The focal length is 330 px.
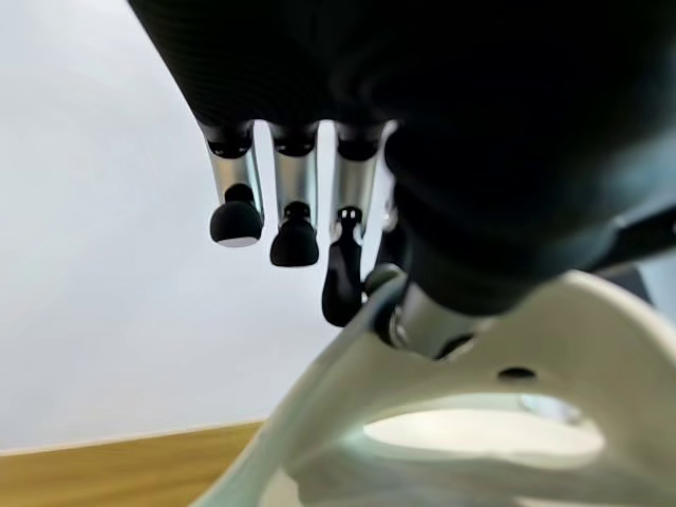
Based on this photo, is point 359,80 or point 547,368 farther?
point 547,368

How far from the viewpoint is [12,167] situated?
134 mm

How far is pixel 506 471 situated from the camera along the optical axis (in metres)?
0.10

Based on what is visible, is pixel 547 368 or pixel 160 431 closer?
pixel 547 368

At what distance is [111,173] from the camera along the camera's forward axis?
153 mm

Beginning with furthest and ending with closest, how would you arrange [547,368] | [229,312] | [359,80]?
[229,312] > [547,368] > [359,80]

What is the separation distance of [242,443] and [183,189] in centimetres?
12.4

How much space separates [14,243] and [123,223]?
0.04m

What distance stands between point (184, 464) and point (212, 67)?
0.414ft

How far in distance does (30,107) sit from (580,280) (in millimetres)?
235

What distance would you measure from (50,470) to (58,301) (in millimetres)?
58

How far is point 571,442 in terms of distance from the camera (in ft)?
0.38

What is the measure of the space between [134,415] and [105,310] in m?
0.04

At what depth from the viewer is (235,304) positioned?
15.4cm

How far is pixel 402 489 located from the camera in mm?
98

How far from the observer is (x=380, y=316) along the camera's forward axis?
83 mm

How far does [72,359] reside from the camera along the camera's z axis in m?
0.12

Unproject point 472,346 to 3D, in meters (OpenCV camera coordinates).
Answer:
(0.031, 0.018, 0.079)

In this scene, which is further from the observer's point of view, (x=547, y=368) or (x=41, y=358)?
(x=41, y=358)

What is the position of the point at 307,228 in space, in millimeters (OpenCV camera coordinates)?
(-13, -16, 114)

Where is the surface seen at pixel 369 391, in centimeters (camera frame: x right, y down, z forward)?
(0.7, 3.4, 9.4)

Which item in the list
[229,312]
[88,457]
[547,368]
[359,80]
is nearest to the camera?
[359,80]

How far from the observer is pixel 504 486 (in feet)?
0.29
